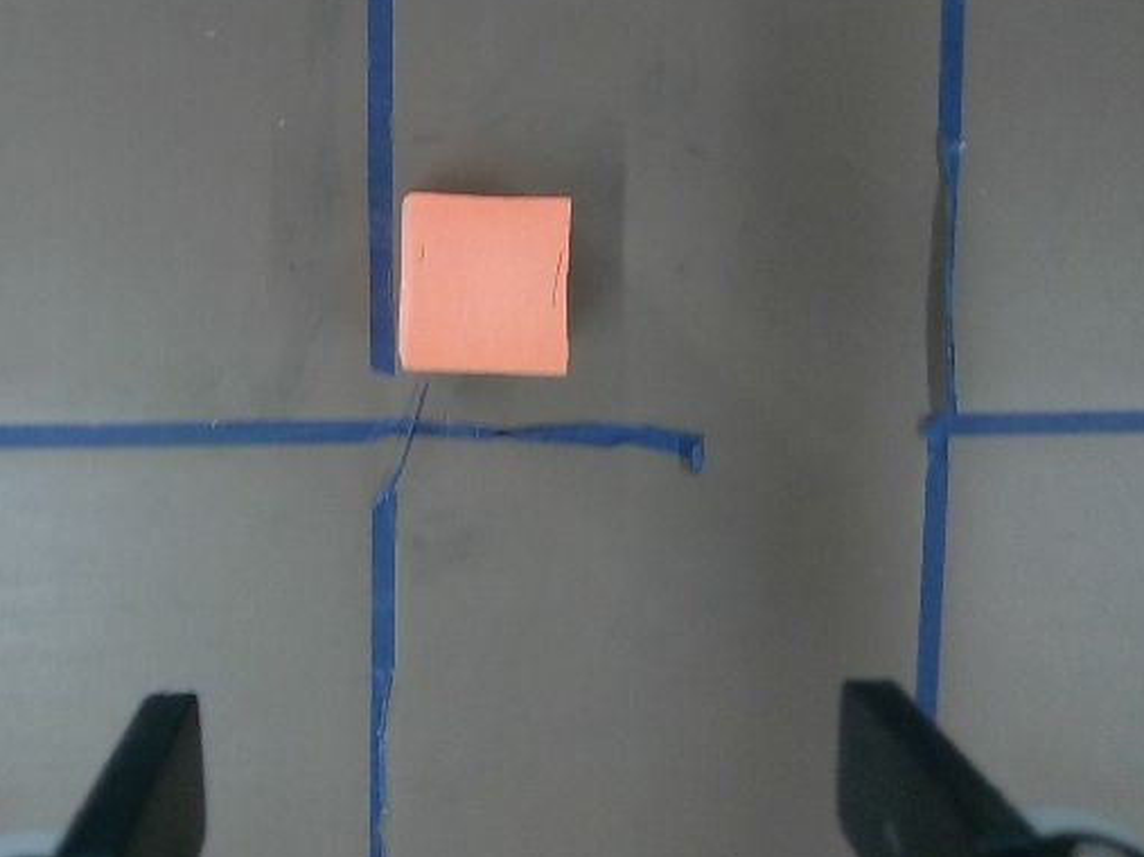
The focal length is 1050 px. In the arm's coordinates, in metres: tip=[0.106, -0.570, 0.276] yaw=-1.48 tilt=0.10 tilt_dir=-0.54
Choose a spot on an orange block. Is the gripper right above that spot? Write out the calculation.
Orange block: at (484, 260)
Where the gripper would land: (431, 457)
Offset right in the image ≈ 0.018 m
Offset up in the image ≈ 0.079 m
Image right, in the arm's axes = (cos(yaw), sin(yaw)) = (cos(-1.48), sin(-1.48)) = (0.091, -0.996)
Image up, in the arm's axes = (-sin(yaw), cos(yaw)) = (0.996, 0.091)
Move = offset right × image right + offset up × image up = 0.018 × (0.091, -0.996) + 0.079 × (0.996, 0.091) = (0.080, -0.011) m
Goal = tip + move = (0.106, -0.570) + (0.080, -0.011) = (0.186, -0.581) m
Length of the move = √(0.080² + (-0.011)²) = 0.081 m
Lined up (within 0.02 m)? 0.081 ≥ 0.02, so no
